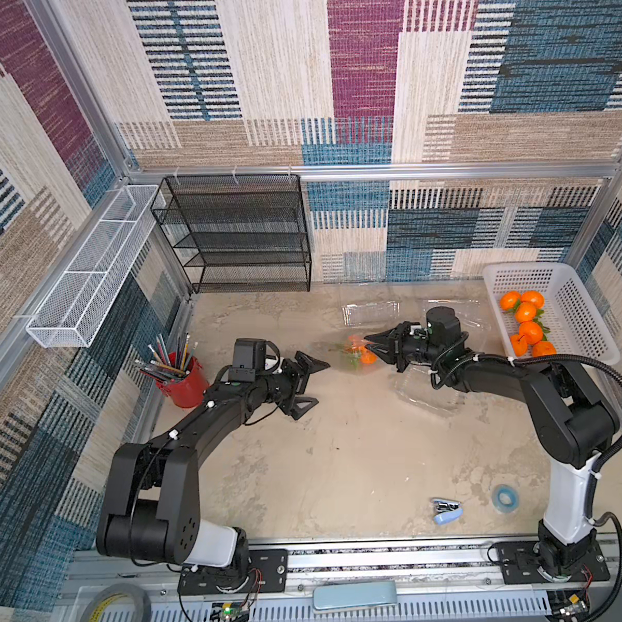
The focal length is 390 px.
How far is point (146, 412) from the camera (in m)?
1.020
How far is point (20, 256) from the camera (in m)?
0.663
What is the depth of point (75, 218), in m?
0.795
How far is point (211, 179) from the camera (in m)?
0.942
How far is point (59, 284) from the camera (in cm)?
70.5
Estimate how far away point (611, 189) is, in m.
0.992
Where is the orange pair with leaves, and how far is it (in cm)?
(511, 300), 110.9 cm
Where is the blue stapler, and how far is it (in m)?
(447, 511), 0.799 m
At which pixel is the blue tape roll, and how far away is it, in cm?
(505, 498), 83.0 cm
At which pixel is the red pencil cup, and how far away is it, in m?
(179, 372), 0.931 m
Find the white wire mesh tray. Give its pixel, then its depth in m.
(73, 312), 0.717 m
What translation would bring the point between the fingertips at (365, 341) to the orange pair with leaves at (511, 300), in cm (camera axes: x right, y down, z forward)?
41.3, -10.8, 19.2
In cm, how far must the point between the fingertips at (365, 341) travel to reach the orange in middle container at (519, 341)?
41.8
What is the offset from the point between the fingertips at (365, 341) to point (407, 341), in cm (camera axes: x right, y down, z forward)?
9.0, -0.3, -6.6
